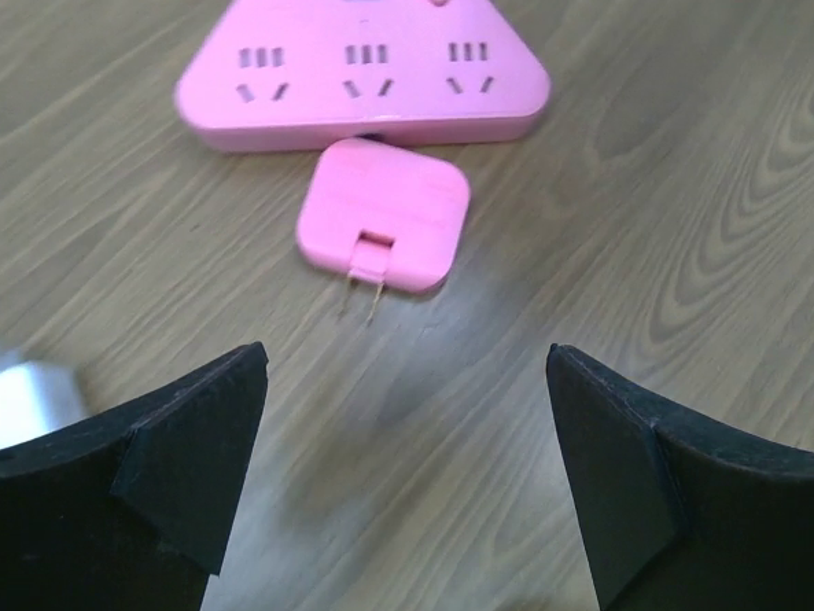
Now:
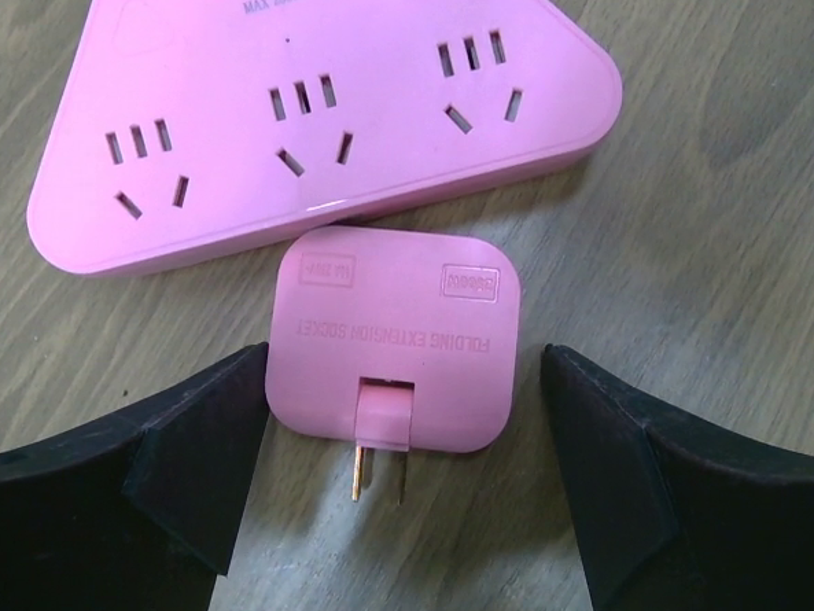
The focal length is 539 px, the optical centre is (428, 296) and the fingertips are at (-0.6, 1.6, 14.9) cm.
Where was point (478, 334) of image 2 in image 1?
[439, 218]
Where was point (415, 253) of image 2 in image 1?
[410, 164]
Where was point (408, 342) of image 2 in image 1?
[395, 214]
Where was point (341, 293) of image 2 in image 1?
[359, 178]
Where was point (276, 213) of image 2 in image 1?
[337, 116]
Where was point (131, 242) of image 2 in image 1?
[241, 115]
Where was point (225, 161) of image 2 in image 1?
[312, 80]
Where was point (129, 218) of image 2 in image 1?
[242, 102]
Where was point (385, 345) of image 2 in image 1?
[380, 213]
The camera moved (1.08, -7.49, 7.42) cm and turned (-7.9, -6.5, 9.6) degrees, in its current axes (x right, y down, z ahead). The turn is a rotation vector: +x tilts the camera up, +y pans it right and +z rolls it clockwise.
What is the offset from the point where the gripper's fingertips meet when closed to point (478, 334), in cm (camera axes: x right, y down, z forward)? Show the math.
Same point in image 1: (439, 218)
Lens distortion: small
Without the rotation = (439, 218) rotated by (7.9, 6.5, -9.6) degrees = (482, 133)
Parallax in y = 133 − 334 = -201 px
Pixels from centre = 133 − 296 = -163 px
Depth = (focal length × move down − pixels from centre × move ahead) ÷ parallax = (539 × (-7.49) − (-163) × 7.42) ÷ (-201) = (-4037.11 − (-1209.46)) ÷ (-201) = -2827.65 ÷ (-201) = 14.1 cm
Right of the camera = (x − centre x) × depth ÷ focal length = (478 − 428) × 14.1 ÷ 539 = 1.3 cm
Down from the camera = (y − centre y) × depth ÷ focal length = (334 − 296) × 14.1 ÷ 539 = 1.0 cm
Offset = (right, down, depth) − fingertips = (1.3, 1.0, 14.1) − (-0.6, 1.6, 14.9) = (1.9, -0.6, -0.8) cm
Is that point where the fingertips would close? maybe
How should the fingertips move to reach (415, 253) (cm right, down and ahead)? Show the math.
Same point in image 1: (410, 164)
Lens distortion: small
Without the rotation = (410, 164) rotated by (7.9, 6.5, -9.6) degrees = (442, 82)
Parallax in y = 82 − 253 = -171 px
Pixels from centre = 82 − 296 = -214 px
Depth = (focal length × move down − pixels from centre × move ahead) ÷ parallax = (539 × (-7.49) − (-214) × 7.42) ÷ (-171) = (-4037.11 − (-1587.88)) ÷ (-171) = -2449.23 ÷ (-171) = 14.3 cm
Right of the camera = (x − centre x) × depth ÷ focal length = (415 − 428) × 14.3 ÷ 539 = -0.3 cm
Down from the camera = (y − centre y) × depth ÷ focal length = (253 − 296) × 14.3 ÷ 539 = -1.1 cm
Offset = (right, down, depth) − fingertips = (-0.3, -1.1, 14.3) − (-0.6, 1.6, 14.9) = (0.3, -2.7, -0.6) cm
Is that point where the fingertips would close? no
